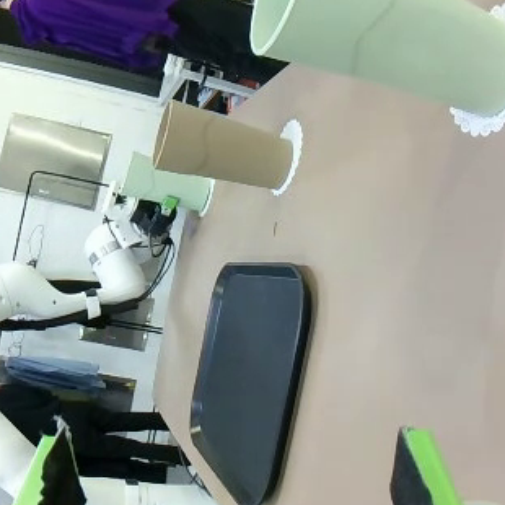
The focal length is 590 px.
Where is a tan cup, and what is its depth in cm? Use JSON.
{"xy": [199, 142], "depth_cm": 65.1}
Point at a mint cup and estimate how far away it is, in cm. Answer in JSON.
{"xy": [341, 8], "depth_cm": 27.7}
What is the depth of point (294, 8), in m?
0.276
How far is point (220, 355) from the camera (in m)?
0.808
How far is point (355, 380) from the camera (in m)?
0.460
